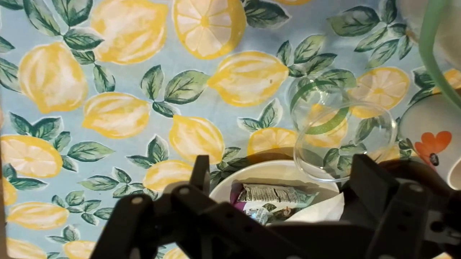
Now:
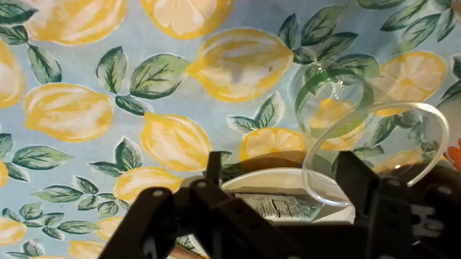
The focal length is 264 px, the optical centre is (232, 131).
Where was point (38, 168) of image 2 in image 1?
[86, 160]
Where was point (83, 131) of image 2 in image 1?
[125, 129]
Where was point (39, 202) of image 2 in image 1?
[83, 190]
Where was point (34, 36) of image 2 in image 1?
[99, 58]
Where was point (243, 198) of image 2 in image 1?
[250, 187]
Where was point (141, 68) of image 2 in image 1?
[173, 80]
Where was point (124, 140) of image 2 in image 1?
[156, 137]
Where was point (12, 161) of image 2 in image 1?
[67, 154]
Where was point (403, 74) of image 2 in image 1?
[375, 84]
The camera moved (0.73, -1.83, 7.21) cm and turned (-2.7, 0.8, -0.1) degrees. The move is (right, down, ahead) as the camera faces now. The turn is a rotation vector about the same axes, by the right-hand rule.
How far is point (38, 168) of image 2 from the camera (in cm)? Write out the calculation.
Match in image 1: (86, 160)
Lens distortion: small
Corrected for the turn = (86, 160) rotated by (2.7, -0.8, 0.1) degrees = (82, 147)
Disparity in x = 82 - 38 = 44 px
Pixels from centre = 82 - 232 = -150 px
Depth = (focal length * move right - pixels from centre * move ahead) / disparity = (264 * 0.73 - (-150) * 7.21) / 44 = (192.72 - (-1081.5)) / 44 = 1274.22 / 44 = 29.0 cm
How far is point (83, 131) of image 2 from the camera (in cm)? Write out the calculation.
Match in image 1: (125, 129)
Lens distortion: small
Corrected for the turn = (125, 129) rotated by (2.7, -0.8, 0.1) degrees = (121, 116)
Disparity in x = 121 - 83 = 38 px
Pixels from centre = 121 - 232 = -111 px
Depth = (focal length * move right - pixels from centre * move ahead) / disparity = (264 * 0.73 - (-111) * 7.21) / 38 = (192.72 - (-800.31)) / 38 = 993.03 / 38 = 26.1 cm
